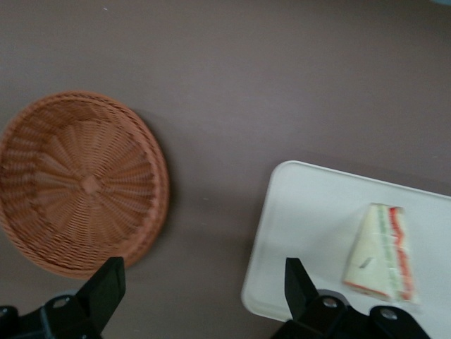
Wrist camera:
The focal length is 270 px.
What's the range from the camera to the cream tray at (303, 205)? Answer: 44.3 cm
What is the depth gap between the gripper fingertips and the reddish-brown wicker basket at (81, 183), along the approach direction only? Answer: 30.6 cm
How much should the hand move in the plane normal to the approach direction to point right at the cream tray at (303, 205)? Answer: 13.7 cm to the right; 4.6 cm down
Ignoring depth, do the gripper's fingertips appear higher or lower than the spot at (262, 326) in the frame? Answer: higher
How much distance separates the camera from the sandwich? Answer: 37.8 cm
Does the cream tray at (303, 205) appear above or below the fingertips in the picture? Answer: above
